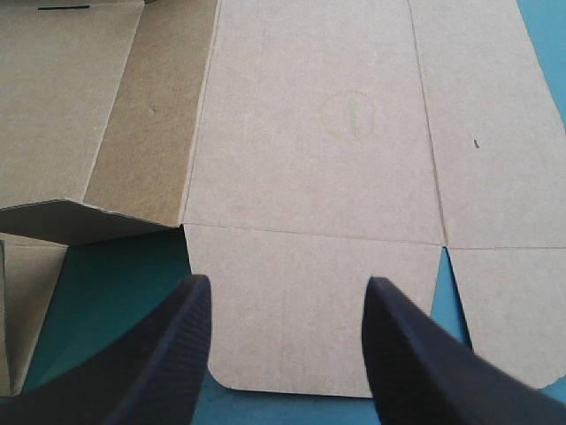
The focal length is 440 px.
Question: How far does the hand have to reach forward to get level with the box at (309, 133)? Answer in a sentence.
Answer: The remaining forward travel before the fingers are even with the box at (309, 133) is 0.237 metres.

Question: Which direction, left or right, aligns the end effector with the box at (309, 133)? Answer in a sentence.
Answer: Aligning the TCP with the box at (309, 133) requires a shift to the right.

